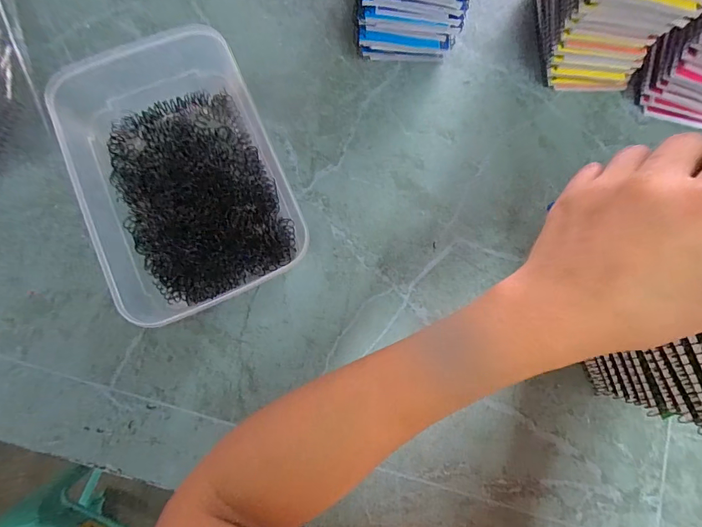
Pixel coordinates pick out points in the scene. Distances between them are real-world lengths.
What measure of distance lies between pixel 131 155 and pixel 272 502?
34.1 cm

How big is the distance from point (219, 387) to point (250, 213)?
16.3 cm

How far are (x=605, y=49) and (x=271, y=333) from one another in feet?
1.414

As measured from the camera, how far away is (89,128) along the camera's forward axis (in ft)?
1.202

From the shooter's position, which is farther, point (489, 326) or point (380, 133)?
point (380, 133)

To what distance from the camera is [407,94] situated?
417mm

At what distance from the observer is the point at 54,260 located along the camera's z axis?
386 millimetres

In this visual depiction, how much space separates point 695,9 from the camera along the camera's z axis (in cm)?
32.8

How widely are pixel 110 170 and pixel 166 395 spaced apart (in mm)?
219

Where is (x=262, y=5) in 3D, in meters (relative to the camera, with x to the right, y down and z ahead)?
(-0.099, -0.290, 0.437)

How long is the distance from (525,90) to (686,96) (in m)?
0.157

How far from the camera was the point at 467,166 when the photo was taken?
0.407m

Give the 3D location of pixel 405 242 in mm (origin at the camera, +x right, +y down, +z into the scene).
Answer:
(55, -21, 389)

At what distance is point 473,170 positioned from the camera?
0.406m

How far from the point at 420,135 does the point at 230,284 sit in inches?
9.69

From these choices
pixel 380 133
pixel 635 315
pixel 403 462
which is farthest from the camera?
pixel 380 133

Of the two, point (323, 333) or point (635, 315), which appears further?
point (323, 333)

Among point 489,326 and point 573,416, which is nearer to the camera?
point 489,326

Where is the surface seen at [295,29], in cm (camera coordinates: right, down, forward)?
(-6.2, -26.0, 43.2)

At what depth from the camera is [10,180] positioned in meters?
0.405

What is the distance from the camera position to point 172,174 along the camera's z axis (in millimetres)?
359

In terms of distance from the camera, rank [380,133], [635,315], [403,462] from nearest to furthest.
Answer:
1. [635,315]
2. [403,462]
3. [380,133]

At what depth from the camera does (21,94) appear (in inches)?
16.16
